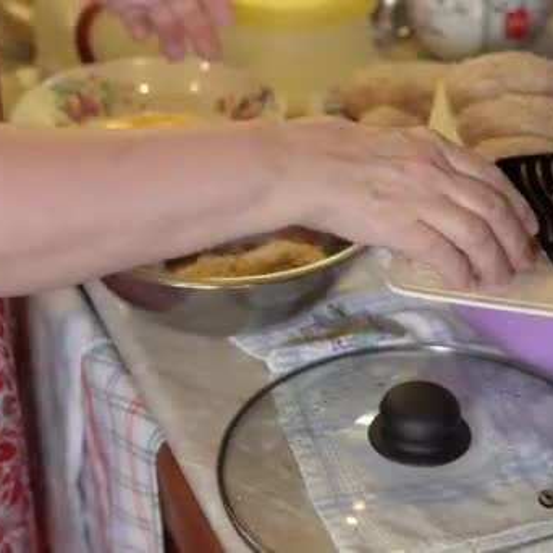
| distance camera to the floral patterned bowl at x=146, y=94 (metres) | 1.57 |
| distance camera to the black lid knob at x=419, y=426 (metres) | 1.13 |
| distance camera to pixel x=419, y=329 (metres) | 1.28 |
